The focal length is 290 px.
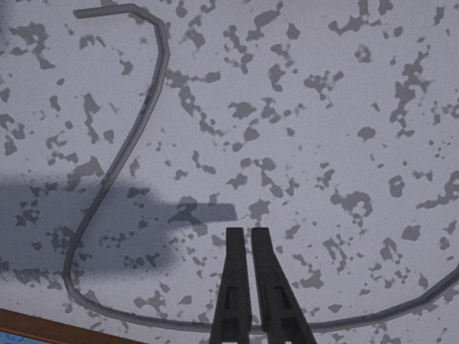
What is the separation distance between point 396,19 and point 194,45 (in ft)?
0.255

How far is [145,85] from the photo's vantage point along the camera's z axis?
0.381 feet

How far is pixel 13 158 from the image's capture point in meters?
0.121

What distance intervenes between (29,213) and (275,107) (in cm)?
11.4

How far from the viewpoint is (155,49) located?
11.4cm

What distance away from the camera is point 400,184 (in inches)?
4.82

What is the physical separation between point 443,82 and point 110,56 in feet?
0.433

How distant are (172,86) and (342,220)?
0.090 m

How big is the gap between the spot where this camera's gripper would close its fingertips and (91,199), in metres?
0.068

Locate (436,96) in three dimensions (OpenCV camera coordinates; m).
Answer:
(0.082, -0.030, 0.116)

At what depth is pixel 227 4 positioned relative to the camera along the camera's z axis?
4.36 inches

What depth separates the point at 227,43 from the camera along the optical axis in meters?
0.113

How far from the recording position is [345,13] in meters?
0.111

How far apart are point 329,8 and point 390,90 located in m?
0.040

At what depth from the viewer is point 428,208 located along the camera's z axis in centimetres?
12.4

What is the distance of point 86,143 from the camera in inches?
4.73

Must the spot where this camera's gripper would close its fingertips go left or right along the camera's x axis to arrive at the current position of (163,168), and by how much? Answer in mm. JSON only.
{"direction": "left", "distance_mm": 34}

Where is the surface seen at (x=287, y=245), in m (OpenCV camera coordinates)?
(0.025, 0.032, 0.127)

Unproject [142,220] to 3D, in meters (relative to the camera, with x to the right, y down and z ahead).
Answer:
(-0.038, 0.021, 0.126)

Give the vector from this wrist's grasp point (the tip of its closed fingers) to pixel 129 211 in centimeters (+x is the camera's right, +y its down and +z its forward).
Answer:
(-5.0, -0.7, 1.4)

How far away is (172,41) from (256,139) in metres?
0.050
